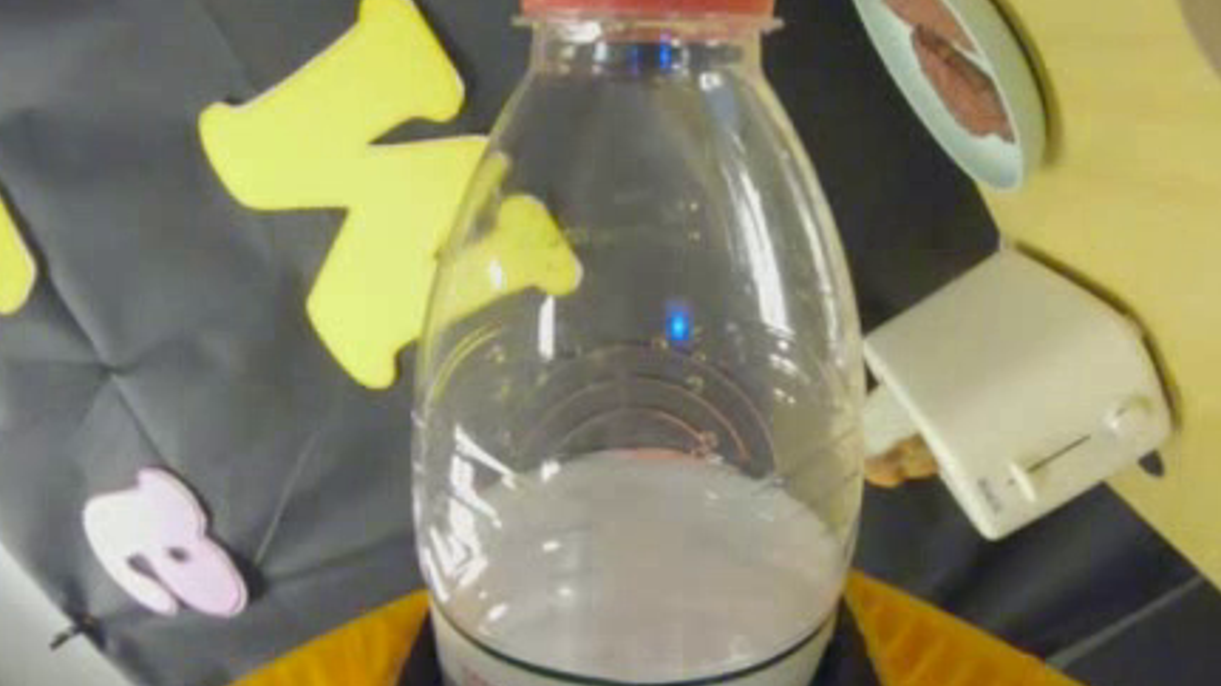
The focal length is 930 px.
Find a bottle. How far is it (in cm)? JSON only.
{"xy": [635, 403], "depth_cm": 9.8}
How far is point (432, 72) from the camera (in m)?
0.775
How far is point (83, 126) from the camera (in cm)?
84.3
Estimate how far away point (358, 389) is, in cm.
85.7
